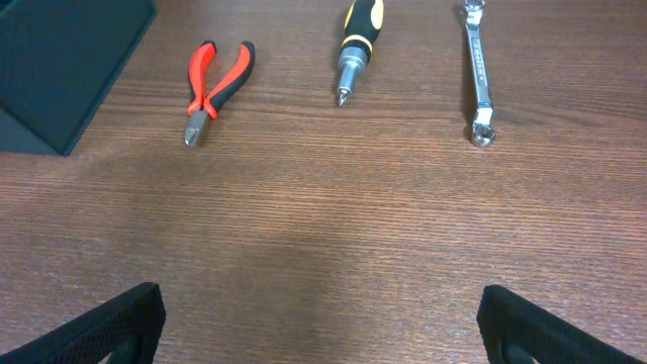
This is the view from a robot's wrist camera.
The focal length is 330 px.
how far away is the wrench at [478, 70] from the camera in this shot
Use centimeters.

26.2 cm

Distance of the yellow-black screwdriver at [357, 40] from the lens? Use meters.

0.258 m

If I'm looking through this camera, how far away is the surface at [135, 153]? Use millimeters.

237 mm

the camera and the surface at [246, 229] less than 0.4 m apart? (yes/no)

Yes

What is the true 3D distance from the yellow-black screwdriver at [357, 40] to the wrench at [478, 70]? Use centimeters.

10.0 cm

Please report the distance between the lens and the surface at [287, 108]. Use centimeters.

25.5 cm

